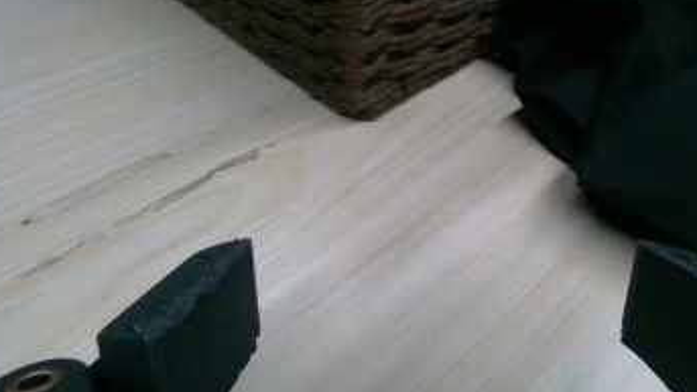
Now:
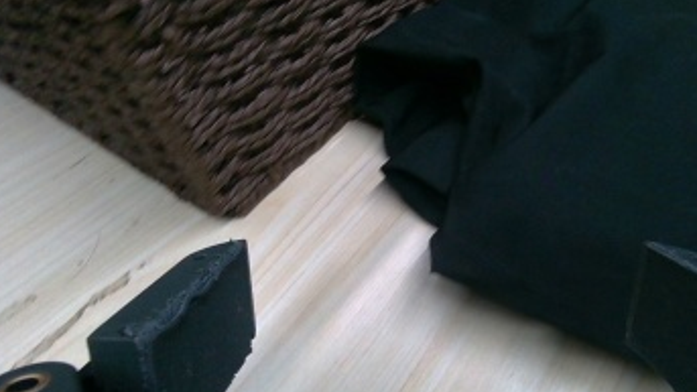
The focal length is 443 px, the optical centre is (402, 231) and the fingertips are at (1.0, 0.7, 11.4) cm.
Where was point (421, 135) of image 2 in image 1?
[562, 72]
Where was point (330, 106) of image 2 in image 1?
[470, 34]
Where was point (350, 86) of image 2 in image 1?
[493, 19]
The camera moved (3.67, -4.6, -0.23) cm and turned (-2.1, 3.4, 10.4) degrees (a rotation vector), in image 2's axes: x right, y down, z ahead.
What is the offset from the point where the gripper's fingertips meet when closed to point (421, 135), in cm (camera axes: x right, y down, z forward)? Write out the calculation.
Match in image 1: (562, 72)
Lens distortion: small
Without the rotation = (562, 72) rotated by (2.1, -3.4, -10.4) degrees = (503, 32)
Disparity in y = 32 - 135 = -103 px
Pixels from centre = 32 - 231 = -199 px
Depth = (focal length · move down - pixels from centre · move ahead) / disparity = (443 · (-4.6) - (-199) · (-0.23)) / (-103) = (-2037.8 - 45.77) / (-103) = -2083.57 / (-103) = 20.2 cm
Right of the camera = (x - centre x) · depth / focal length = (421 - 402) · 20.2 / 443 = 0.9 cm
Down from the camera = (y - centre y) · depth / focal length = (135 - 231) · 20.2 / 443 = -4.4 cm
From the fingertips = (right, down, depth) - fingertips = (0.9, -4.4, 20.2) - (1.0, 0.7, 11.4) = (-0.1, -5.1, 8.8) cm
Between the fingers? no
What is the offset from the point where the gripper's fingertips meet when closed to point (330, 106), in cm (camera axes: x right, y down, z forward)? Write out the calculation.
Match in image 1: (470, 34)
Lens distortion: small
Without the rotation = (470, 34) rotated by (2.1, -3.4, -10.4) degrees = (406, 8)
Disparity in y = 8 - 106 = -98 px
Pixels from centre = 8 - 231 = -223 px
Depth = (focal length · move down - pixels from centre · move ahead) / disparity = (443 · (-4.6) - (-223) · (-0.23)) / (-98) = (-2037.8 - 51.29) / (-98) = -2089.09 / (-98) = 21.3 cm
Right of the camera = (x - centre x) · depth / focal length = (330 - 402) · 21.3 / 443 = -3.5 cm
Down from the camera = (y - centre y) · depth / focal length = (106 - 231) · 21.3 / 443 = -6.0 cm
From the fingertips = (right, down, depth) - fingertips = (-3.5, -6.0, 21.3) - (1.0, 0.7, 11.4) = (-4.5, -6.7, 9.9) cm
Between the fingers? no
